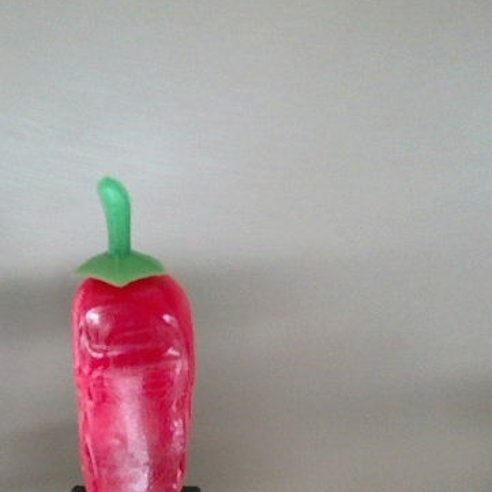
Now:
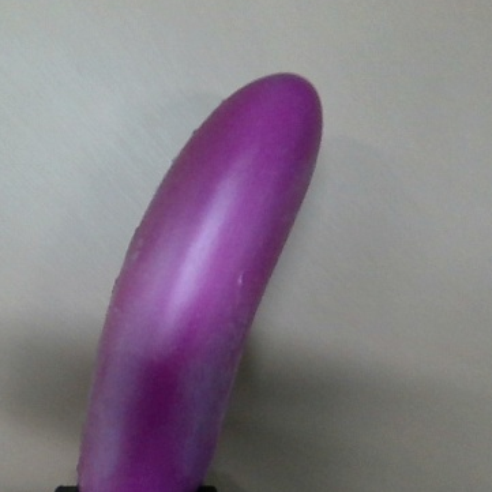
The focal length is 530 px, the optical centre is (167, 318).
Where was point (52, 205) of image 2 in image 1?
[478, 367]
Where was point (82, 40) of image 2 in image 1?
[468, 267]
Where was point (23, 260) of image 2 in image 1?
[472, 406]
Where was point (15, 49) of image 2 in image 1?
[433, 289]
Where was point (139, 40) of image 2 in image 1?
out of view
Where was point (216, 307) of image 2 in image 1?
out of view
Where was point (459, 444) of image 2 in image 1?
out of view
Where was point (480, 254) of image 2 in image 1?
out of view
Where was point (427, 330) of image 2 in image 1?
out of view
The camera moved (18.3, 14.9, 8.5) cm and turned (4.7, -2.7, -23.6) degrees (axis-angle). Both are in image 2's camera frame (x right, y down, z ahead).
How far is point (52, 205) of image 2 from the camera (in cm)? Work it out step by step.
In image 1: (478, 367)
Lens distortion: small
With the camera's turn undone = (478, 367) rotated by (-4.7, 2.7, 23.6) degrees = (461, 544)
Parallax in x = 461 - 52 = 409 px
Pixels from centre = 461 - 167 = 294 px
Depth = (focal length × move right - pixels from centre × move ahead) / parallax = (530 × 18.3 - 294 × 8.5) / 409 = (9699 - 2499) / 409 = 7200 / 409 = 17.6 cm
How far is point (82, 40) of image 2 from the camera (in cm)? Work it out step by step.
In image 1: (468, 267)
Lens distortion: small
With the camera's turn undone = (468, 267) rotated by (-4.7, 2.7, 23.6) degrees = (489, 443)
Parallax in x = 489 - 82 = 407 px
Pixels from centre = 489 - 167 = 322 px
Depth = (focal length × move right - pixels from centre × move ahead) / parallax = (530 × 18.3 - 322 × 8.5) / 407 = (9699 - 2737) / 407 = 6962 / 407 = 17.1 cm
